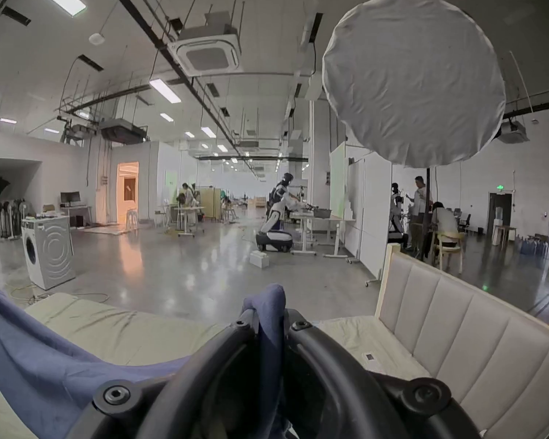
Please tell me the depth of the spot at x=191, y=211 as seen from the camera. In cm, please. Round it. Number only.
586
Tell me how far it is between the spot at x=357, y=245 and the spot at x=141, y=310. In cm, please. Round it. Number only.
326
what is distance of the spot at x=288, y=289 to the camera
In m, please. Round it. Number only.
2.33
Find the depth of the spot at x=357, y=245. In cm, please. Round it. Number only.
337
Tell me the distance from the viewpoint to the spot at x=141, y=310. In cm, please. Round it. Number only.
156
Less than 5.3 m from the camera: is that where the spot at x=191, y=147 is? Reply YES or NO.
NO
